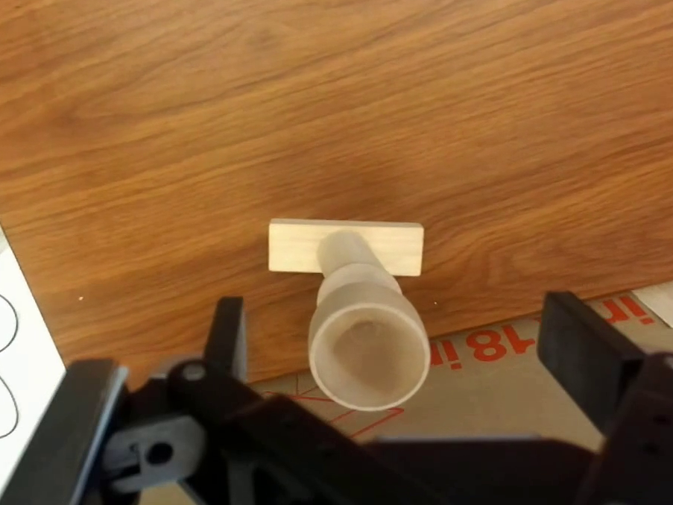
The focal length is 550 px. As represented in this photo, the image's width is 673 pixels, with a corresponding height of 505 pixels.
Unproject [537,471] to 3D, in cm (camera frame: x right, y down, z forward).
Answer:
(3.3, 3.6, 9.1)

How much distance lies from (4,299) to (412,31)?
1.138 meters

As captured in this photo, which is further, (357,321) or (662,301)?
(662,301)

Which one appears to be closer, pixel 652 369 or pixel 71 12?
pixel 652 369

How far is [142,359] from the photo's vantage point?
0.389 meters

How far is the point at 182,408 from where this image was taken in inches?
4.22

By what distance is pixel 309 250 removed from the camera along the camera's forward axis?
32.0 centimetres

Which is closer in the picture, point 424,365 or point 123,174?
point 424,365

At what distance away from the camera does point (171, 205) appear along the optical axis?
0.358 metres

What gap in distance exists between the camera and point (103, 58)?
1.087 feet

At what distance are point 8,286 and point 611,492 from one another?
50.87 inches

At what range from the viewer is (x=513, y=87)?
33.9cm

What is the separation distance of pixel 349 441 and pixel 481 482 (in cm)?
2.2

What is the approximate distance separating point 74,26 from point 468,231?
278 millimetres

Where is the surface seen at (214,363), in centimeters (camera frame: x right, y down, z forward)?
(-2.7, 2.5, 11.9)

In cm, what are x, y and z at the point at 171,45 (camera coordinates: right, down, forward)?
(-10.1, -12.7, 33.0)

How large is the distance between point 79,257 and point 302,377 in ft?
0.586

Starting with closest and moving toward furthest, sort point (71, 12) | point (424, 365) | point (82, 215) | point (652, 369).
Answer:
1. point (652, 369)
2. point (424, 365)
3. point (71, 12)
4. point (82, 215)

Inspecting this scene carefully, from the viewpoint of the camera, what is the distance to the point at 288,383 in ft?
1.301

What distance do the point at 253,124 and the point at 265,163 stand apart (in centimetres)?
2.6

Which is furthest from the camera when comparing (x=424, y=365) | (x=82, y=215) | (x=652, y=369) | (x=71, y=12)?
(x=82, y=215)

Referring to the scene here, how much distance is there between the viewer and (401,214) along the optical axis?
0.360m

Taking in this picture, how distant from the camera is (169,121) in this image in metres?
0.343
